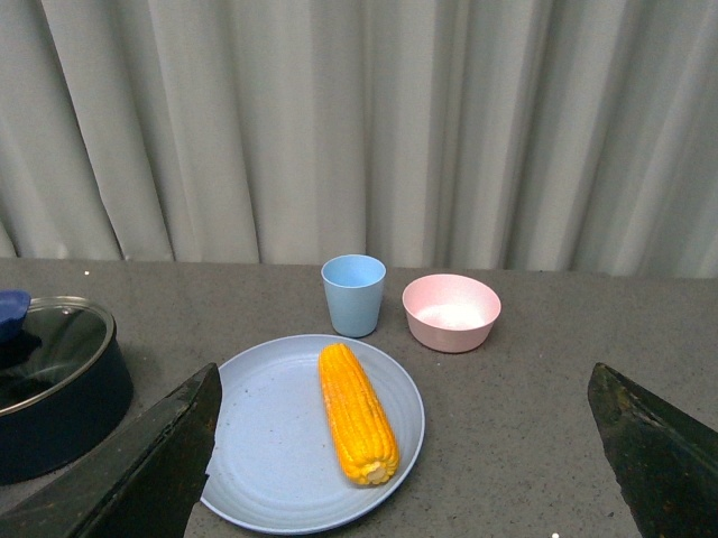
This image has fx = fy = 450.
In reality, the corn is 0.048 meters wide.
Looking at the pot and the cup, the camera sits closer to the pot.
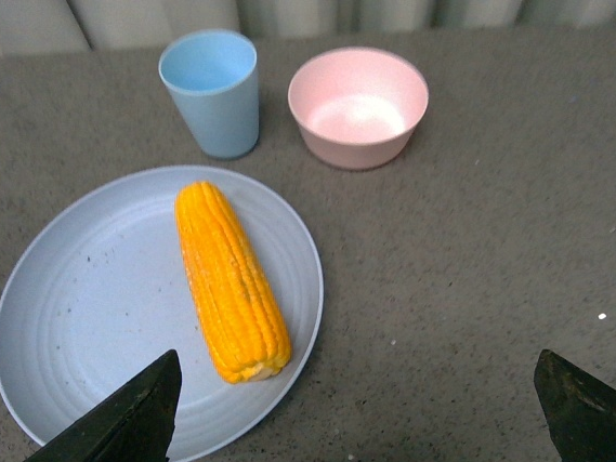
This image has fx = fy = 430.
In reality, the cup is 0.068 meters wide.
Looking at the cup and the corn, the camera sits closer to the corn.
